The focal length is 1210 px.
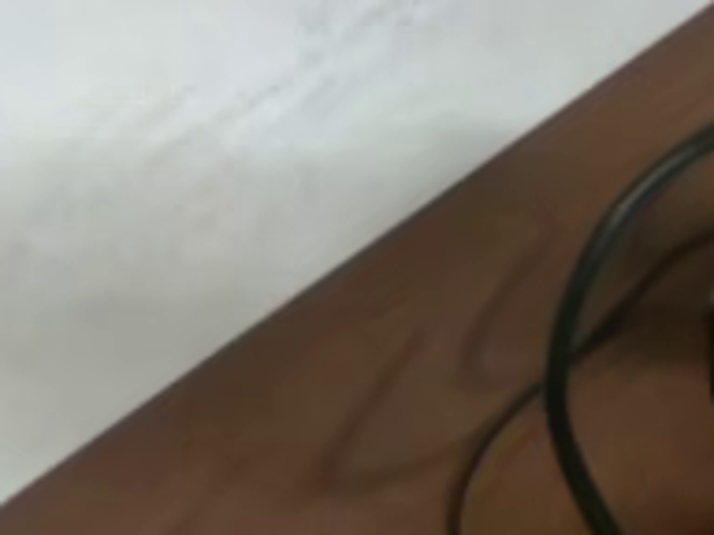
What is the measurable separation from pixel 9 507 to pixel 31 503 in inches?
0.48

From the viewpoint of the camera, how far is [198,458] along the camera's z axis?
2.114 ft

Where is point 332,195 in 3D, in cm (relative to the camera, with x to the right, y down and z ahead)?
(-1.0, -3.8, 64.6)

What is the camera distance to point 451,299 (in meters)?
0.655

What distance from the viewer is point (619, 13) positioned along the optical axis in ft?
2.219

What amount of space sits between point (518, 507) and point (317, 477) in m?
0.105

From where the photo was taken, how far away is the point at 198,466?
64.2cm

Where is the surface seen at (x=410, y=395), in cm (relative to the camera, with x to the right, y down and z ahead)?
(3.0, 6.7, 63.0)

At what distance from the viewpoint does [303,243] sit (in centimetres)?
65.9

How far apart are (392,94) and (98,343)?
7.53 inches

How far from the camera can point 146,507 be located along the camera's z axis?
0.638 metres

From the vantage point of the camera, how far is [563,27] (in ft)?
2.165

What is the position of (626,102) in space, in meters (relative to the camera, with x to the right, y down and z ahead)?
(0.159, -0.097, 0.697)

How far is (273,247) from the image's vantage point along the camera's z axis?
648 mm

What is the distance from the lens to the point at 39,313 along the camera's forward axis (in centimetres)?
58.8
